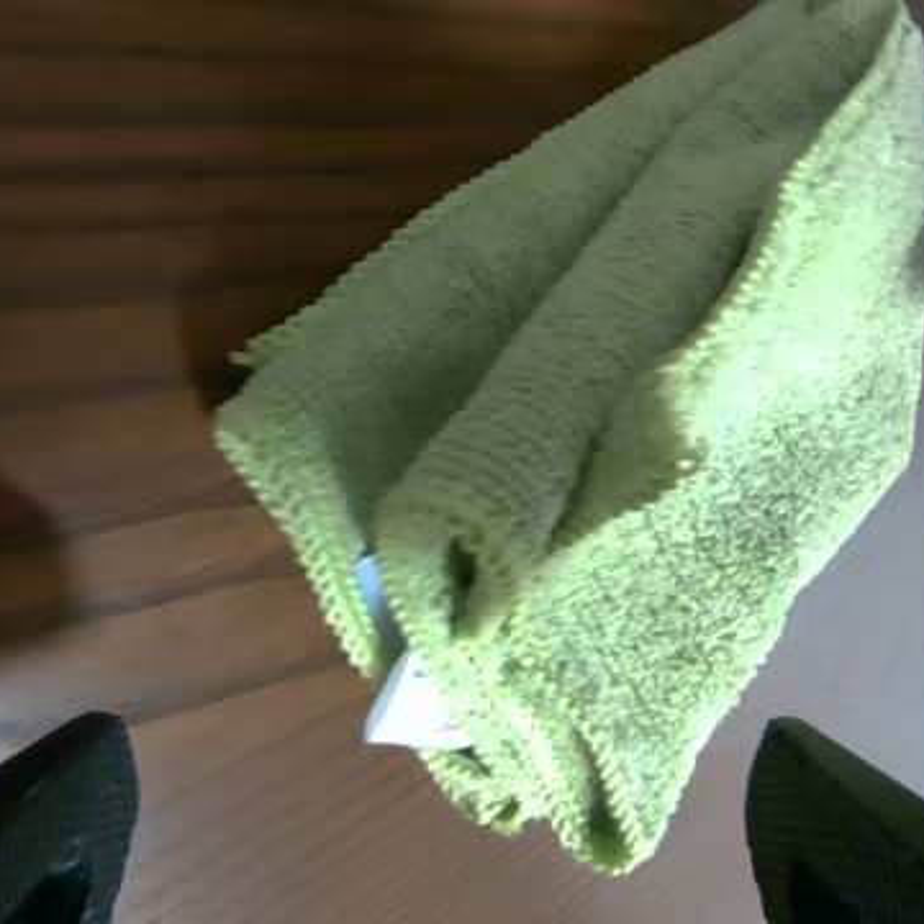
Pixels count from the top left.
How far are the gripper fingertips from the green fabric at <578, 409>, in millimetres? 45mm in a straight line.
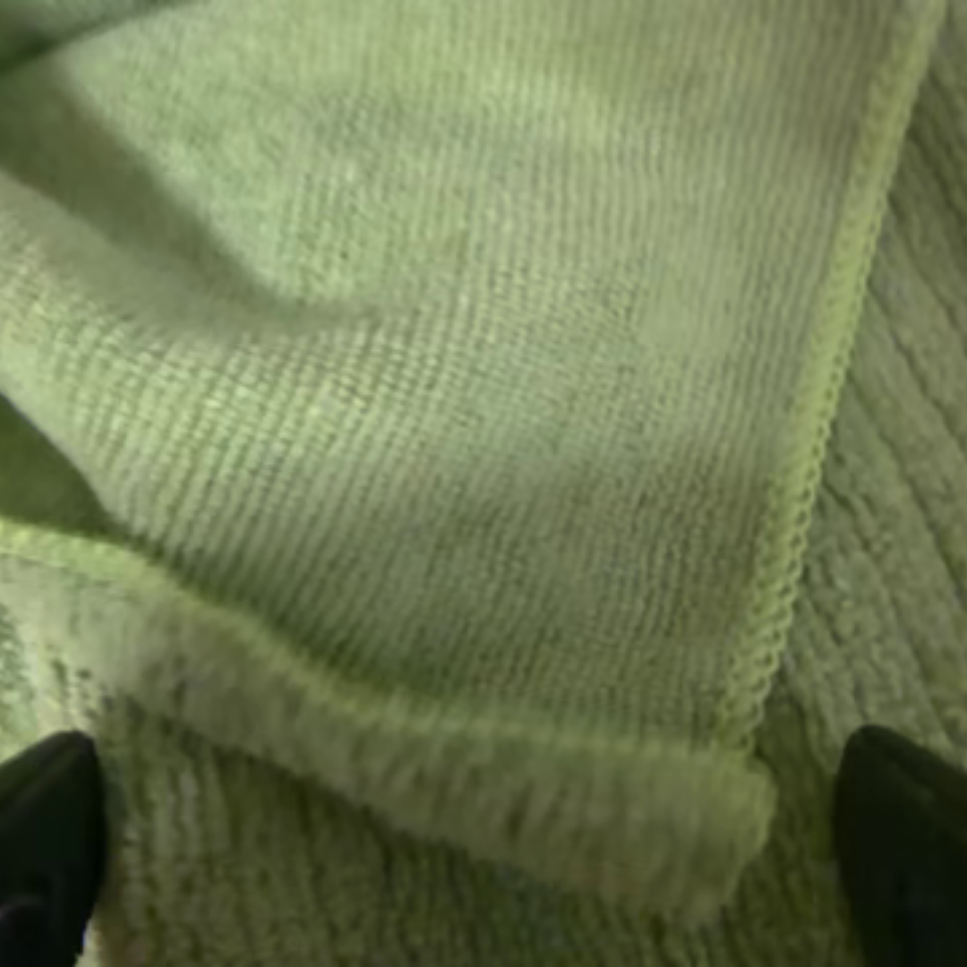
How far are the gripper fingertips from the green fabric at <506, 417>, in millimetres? 44mm in a straight line.
